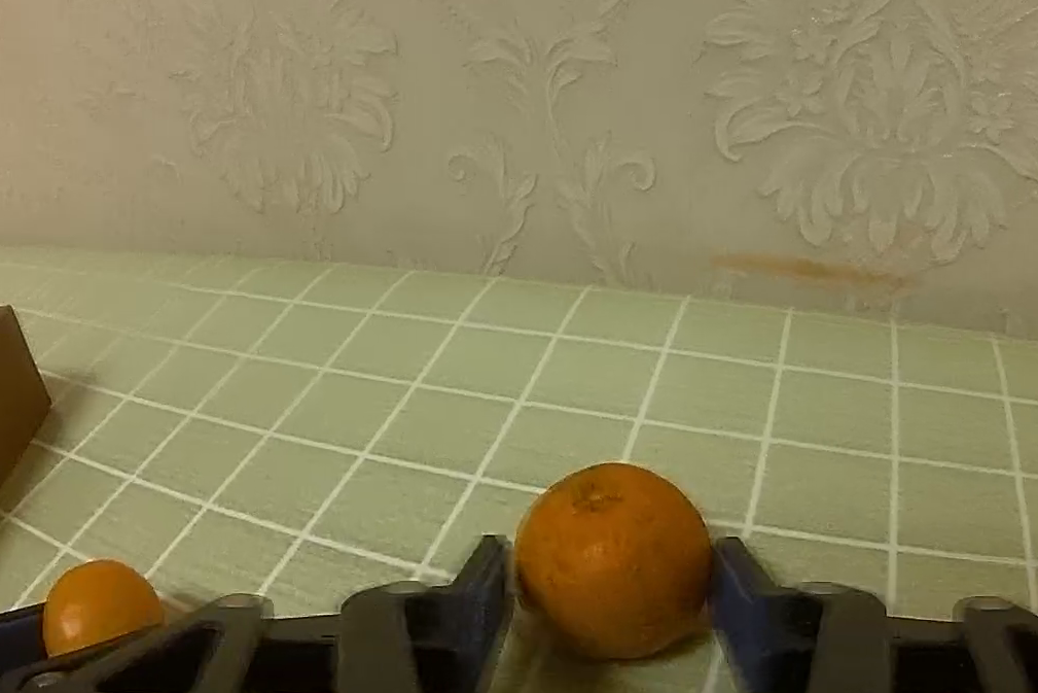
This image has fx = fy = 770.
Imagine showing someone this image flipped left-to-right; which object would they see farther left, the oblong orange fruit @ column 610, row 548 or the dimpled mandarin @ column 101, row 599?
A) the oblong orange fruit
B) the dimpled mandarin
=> A
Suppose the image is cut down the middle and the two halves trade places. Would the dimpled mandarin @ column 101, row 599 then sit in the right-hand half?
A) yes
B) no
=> A
